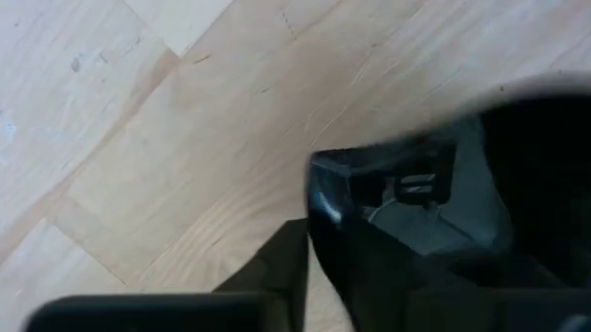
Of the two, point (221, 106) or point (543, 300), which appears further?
point (221, 106)

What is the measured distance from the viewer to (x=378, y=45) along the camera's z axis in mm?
118

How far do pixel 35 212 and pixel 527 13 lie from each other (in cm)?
21.6

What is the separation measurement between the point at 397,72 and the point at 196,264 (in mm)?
119

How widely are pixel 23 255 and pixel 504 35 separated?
225mm

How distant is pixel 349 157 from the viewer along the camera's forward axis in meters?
0.12

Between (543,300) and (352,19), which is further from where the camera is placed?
(352,19)

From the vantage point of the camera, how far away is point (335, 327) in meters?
0.15

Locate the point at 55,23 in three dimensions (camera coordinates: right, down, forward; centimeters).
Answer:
(-9.2, -5.5, 11.9)

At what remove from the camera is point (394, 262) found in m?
0.07

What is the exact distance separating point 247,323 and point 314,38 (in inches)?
4.20

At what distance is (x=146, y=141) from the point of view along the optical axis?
13.1 centimetres

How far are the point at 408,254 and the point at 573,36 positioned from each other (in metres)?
0.11

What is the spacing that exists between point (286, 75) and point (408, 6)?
0.05 m

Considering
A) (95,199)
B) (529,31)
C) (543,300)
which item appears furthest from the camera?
(95,199)

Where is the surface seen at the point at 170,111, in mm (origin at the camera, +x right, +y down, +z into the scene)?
(-51, -22, 127)

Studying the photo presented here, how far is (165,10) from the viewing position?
11.8 cm

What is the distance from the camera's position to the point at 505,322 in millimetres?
36

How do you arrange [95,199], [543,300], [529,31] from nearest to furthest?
[543,300], [529,31], [95,199]

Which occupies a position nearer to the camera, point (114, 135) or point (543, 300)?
point (543, 300)

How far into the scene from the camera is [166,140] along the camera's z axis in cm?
13.0

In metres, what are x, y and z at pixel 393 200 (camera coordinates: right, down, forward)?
(0.038, 0.013, 0.122)

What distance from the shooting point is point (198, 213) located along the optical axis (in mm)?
138
